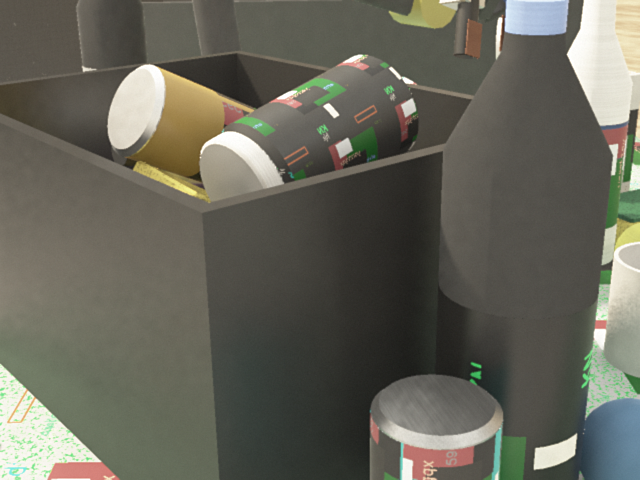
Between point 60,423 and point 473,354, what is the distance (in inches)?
13.23

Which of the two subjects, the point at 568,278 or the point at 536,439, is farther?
the point at 536,439

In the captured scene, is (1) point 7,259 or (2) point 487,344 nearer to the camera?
(2) point 487,344

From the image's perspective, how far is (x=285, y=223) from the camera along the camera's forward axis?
0.46 m

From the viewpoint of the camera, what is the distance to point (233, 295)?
0.45 metres

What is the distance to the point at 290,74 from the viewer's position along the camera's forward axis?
81.5 centimetres

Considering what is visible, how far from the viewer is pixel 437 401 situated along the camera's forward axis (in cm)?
44.5

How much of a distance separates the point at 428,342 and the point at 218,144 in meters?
0.18

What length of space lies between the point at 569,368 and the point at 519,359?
30 mm

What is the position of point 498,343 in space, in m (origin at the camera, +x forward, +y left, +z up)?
(0.466, -0.094, -0.054)

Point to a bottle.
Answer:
(525, 244)

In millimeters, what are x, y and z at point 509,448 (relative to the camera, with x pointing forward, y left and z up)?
(485, -104, -114)

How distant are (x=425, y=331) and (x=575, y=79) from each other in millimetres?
187

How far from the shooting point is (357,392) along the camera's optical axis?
0.53 m

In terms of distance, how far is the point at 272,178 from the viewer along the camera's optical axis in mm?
536

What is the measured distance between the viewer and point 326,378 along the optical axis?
0.51 meters

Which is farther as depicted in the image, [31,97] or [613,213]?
[613,213]

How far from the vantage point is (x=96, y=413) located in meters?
0.59
